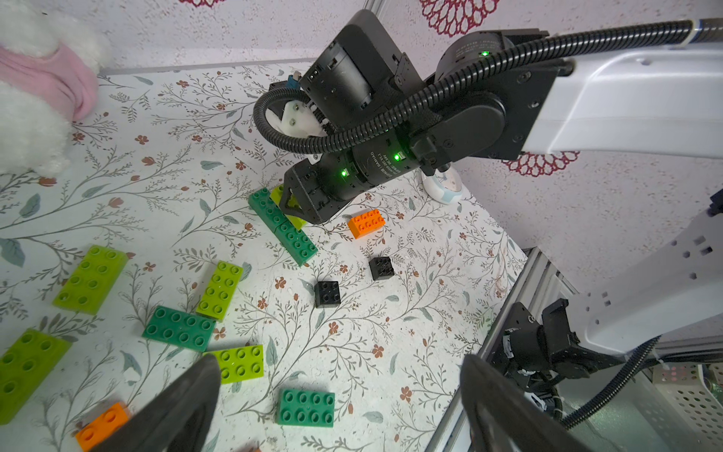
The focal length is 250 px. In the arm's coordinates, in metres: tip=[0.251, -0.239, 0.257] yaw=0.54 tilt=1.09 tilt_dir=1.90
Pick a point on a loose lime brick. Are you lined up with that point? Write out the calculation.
Loose lime brick: pixel (239, 364)
Going straight down, the gripper lands at: (262, 389)
Offset right in the picture ≈ -0.030 m
Offset up in the picture ≈ 0.022 m
Picture right, in the arm's axes = (cos(yaw), sin(yaw)) = (cos(0.54), sin(0.54)) = (0.858, 0.514)
Picture up, in the arm's axes = (-sin(yaw), cos(yaw)) = (-0.514, 0.858)
Move = offset right * picture right + offset up * picture up = -0.030 * (0.858, 0.514) + 0.022 * (-0.514, 0.858) = (-0.037, 0.003) m
Goal = tip + move = (0.251, -0.239) + (-0.037, 0.003) = (0.214, -0.236) m
Length of the move = sqrt((-0.037)^2 + 0.003^2) = 0.037 m
Lined up (within 0.02 m)? 0.037 >= 0.02, so no
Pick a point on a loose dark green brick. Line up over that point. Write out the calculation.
Loose dark green brick: pixel (306, 406)
Going straight down, the gripper lands at: (262, 389)
Offset right in the picture ≈ 0.050 m
Offset up in the picture ≈ -0.016 m
Picture right, in the arm's axes = (cos(yaw), sin(yaw)) = (cos(0.54), sin(0.54)) = (0.858, 0.514)
Picture up, in the arm's axes = (-sin(yaw), cos(yaw)) = (-0.514, 0.858)
Move = offset right * picture right + offset up * picture up = 0.050 * (0.858, 0.514) + (-0.016) * (-0.514, 0.858) = (0.051, 0.012) m
Goal = tip + move = (0.251, -0.239) + (0.051, 0.012) = (0.302, -0.227) m
Length of the move = sqrt(0.051^2 + 0.012^2) = 0.052 m
Already lined up (within 0.02 m)? 0.052 >= 0.02, so no
